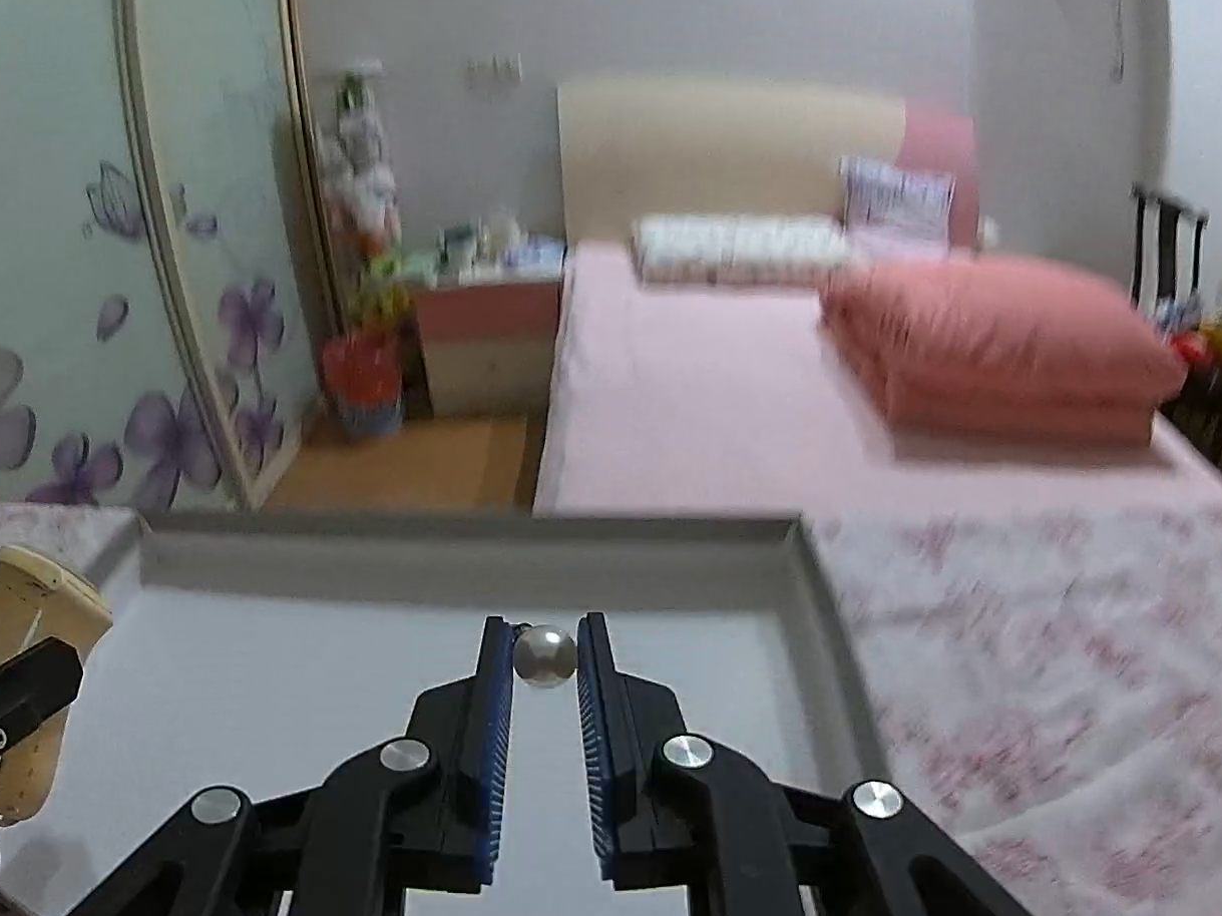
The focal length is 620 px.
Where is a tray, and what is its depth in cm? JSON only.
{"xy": [265, 649], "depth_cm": 23.6}
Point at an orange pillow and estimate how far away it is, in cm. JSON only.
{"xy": [1005, 328], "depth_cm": 79.3}
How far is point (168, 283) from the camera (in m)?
1.247
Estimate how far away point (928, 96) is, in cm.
152.2
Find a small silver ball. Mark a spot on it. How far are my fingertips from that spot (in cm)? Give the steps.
Where the fingertips would meet: pixel (550, 650), depth ~ 12.9 cm
Small silver ball: pixel (543, 653), depth ~ 12.3 cm
Ahead = object depth - fingertip depth = 12.3 - 12.9 = -0.6 cm
Right of the fingertips ~ -0.1 cm
Down from the fingertips ~ -0.1 cm
Straight-line distance = sqrt(ahead**2 + right**2 + down**2) = sqrt((-0.6)**2 + (-0.1)**2 + (-0.1)**2) = 0.6 cm
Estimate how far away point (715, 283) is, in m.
1.523
